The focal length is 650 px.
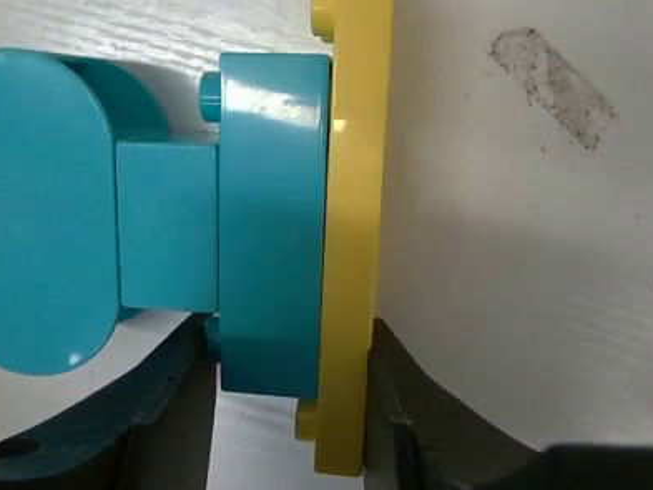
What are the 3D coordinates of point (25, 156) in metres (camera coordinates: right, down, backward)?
(-0.056, -0.016, -0.119)

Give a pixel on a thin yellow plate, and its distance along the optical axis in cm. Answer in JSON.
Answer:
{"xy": [354, 203], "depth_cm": 11.5}

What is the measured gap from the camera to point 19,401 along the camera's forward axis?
0.169 meters

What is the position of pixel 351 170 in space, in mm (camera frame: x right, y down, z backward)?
(4, -13, -113)

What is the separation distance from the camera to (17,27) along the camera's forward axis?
14.6 centimetres

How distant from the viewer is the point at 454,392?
15.3cm

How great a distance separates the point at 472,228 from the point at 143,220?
70 mm

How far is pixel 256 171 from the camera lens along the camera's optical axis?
0.116 metres

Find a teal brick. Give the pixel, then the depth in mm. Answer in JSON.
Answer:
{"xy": [268, 236], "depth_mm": 118}

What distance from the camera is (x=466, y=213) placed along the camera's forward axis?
143 millimetres

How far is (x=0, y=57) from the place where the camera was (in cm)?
11.6

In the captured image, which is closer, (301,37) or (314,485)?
(301,37)

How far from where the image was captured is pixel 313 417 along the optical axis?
0.417 feet

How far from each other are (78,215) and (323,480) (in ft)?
0.293

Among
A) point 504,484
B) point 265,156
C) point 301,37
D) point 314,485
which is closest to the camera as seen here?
point 504,484

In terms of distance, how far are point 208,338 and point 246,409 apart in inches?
1.64

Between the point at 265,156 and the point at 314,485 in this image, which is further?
the point at 314,485

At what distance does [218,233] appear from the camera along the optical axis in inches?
4.70
